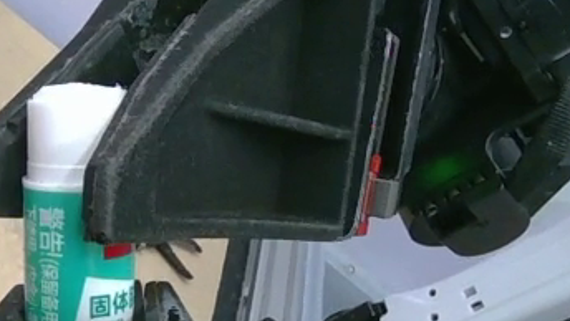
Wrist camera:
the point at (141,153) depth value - 4 in
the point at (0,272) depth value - 20 in
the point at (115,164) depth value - 4 in
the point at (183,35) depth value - 5 in
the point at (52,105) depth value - 4 in
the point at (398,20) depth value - 7 in
